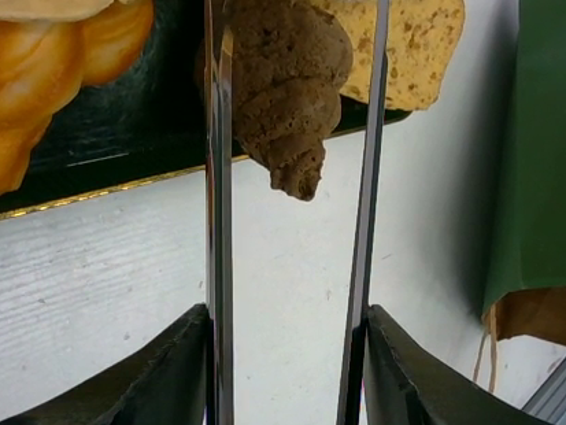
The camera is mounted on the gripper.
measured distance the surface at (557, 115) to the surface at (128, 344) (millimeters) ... 306
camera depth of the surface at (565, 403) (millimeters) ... 717
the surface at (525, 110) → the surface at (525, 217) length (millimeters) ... 83
